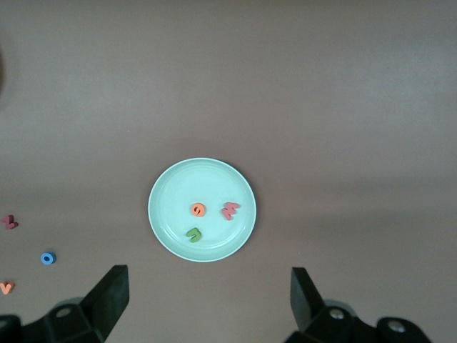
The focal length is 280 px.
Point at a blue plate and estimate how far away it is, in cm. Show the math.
Pixel: (210, 182)
Edge pixels: (148, 210), (255, 210)
Apparent size = 255 - 148 = 107 px
True size ≈ 19.7 cm
Distance = focal length × true size / apparent size = 280 × 19.7 / 107 = 51.6 cm
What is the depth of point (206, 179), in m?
0.512
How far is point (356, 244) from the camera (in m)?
0.528
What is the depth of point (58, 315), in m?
0.103
